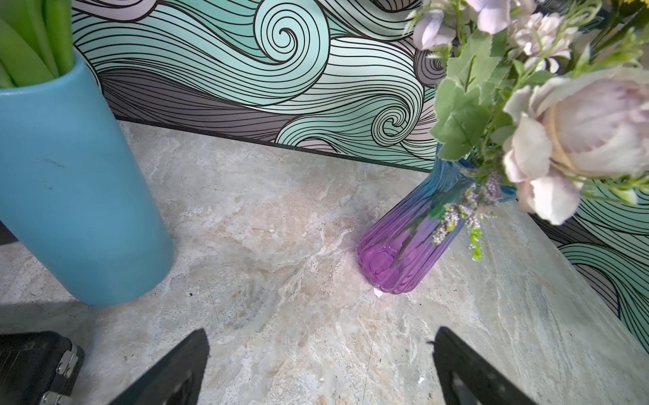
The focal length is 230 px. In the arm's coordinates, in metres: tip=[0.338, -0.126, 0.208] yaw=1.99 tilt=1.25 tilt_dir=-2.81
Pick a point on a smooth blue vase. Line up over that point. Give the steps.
Smooth blue vase: at (70, 175)
Spot straight below the gripper: (267, 397)
Gap right in the image ~ -0.155 m
Gap up in the image ~ 0.082 m
Image right, in the arm's axes = (cos(yaw), sin(yaw)) = (cos(1.99), sin(1.99)) = (-0.407, 0.913)
Image up, in the arm's axes = (-sin(yaw), cos(yaw)) = (-0.913, -0.407)
Move = gap right * image right + gap up * image up = -0.155 * (-0.407, 0.913) + 0.082 * (-0.913, -0.407) = (-0.012, -0.175) m
Goal = tip + move = (0.338, -0.126) + (-0.012, -0.175) = (0.326, -0.301) m
Distance to move = sqrt((-0.012)**2 + (-0.175)**2) = 0.175 m
Lined up to begin with (within 0.02 m)? 0.175 >= 0.02, so no
